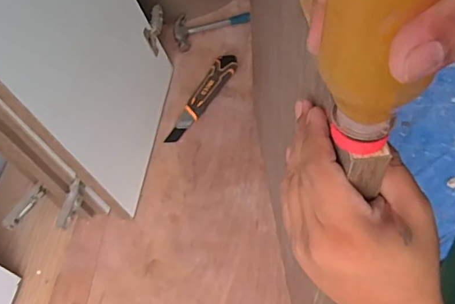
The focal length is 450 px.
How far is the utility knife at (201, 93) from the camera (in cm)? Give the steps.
Edges: (232, 55), (174, 142)
Actual size across the line of sight: about 20.6 cm
Apparent size = sqrt((232 - 174)^2 + (142 - 55)^2) = 105 px
Depth = focal length * actual size / apparent size = 450 * 20.6 / 105 = 88.3 cm
